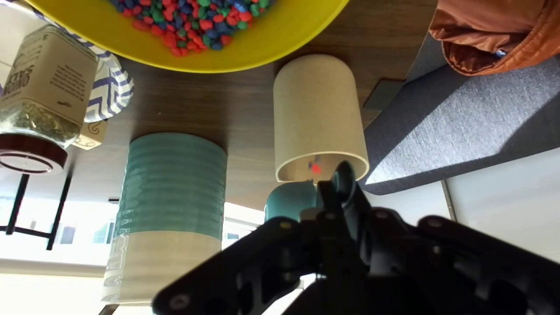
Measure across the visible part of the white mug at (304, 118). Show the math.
True size ≈ 7.7 cm
Edges: (274, 120), (361, 116)
Size in pixels = √((361 - 274)² + (120 - 116)²) = 87 px
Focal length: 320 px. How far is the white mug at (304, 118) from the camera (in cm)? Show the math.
Depth = focal length × true size / size in pixels = 320 × 7.7 / 87 = 28.3 cm
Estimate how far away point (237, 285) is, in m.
0.091
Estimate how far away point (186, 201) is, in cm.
39.7
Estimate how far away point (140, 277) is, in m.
0.360
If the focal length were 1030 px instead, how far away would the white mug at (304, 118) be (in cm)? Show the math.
Depth = focal length × true size / size in pixels = 1030 × 7.7 / 87 = 91.2 cm
